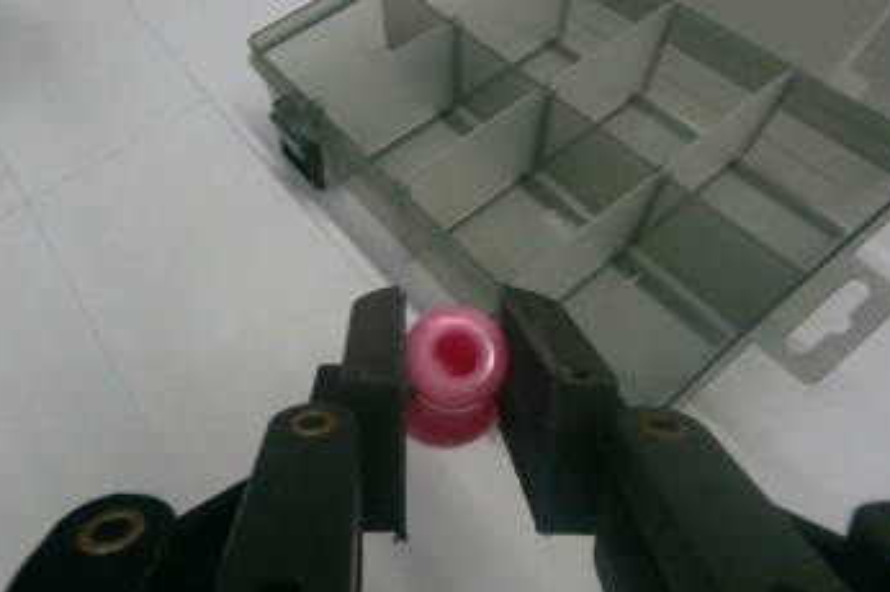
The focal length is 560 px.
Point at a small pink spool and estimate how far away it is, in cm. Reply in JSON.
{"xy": [456, 348], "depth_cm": 9.5}
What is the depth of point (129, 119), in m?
0.26
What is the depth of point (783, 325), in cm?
14.8
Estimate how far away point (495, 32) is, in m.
0.23
